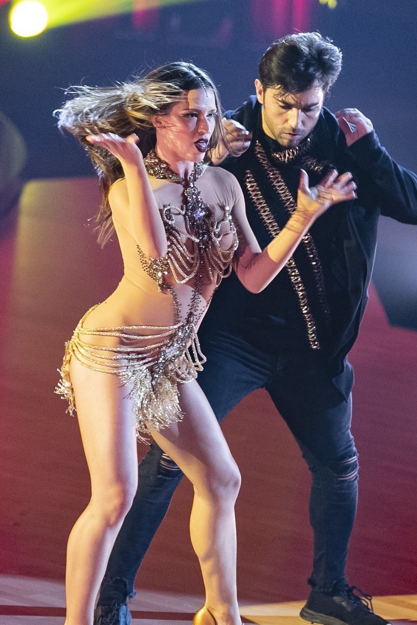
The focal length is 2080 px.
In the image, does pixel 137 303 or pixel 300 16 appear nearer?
pixel 137 303

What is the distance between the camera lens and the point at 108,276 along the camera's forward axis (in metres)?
14.8

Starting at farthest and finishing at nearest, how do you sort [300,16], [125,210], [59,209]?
[59,209] → [300,16] → [125,210]

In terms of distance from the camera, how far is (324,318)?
600 centimetres

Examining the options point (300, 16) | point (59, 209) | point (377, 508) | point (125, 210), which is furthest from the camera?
point (59, 209)

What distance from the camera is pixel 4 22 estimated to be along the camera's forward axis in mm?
16437

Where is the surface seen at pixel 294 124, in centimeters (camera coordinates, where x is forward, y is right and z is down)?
(564, 23, -51)

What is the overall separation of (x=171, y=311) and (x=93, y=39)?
37.2ft

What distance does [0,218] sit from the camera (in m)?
16.7

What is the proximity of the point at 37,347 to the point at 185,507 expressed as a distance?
394 centimetres

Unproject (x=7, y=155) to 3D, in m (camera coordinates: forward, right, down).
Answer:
(17.63, -1.71, -1.33)

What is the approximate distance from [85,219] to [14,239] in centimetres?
100

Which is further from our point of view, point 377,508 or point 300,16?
point 300,16

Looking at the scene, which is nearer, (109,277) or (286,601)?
(286,601)

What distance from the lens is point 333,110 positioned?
14437 mm

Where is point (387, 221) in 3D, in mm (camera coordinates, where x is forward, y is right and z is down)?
(15365, 1325, -673)

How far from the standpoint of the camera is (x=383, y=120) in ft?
47.2

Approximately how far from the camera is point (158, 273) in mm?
4939

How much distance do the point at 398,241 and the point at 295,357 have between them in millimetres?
8987

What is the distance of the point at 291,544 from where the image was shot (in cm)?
721

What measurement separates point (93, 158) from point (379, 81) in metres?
9.50

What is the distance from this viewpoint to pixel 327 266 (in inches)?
237

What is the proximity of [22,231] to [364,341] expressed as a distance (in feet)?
12.7
